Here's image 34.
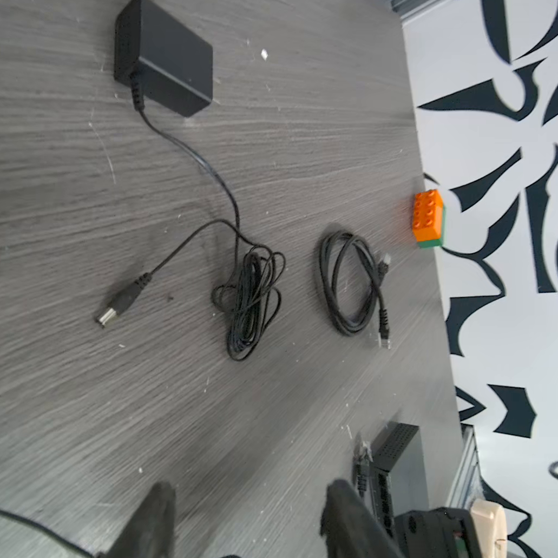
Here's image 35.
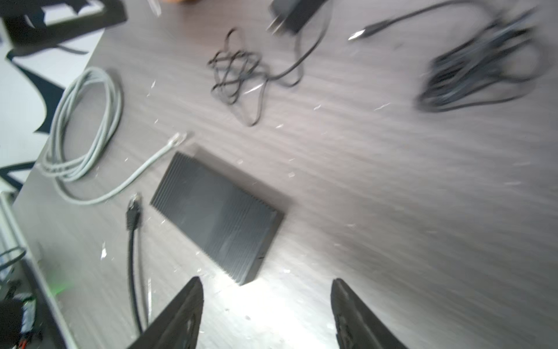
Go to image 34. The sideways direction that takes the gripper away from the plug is right.
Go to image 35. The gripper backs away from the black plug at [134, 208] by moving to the right.
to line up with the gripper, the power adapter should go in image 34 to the right.
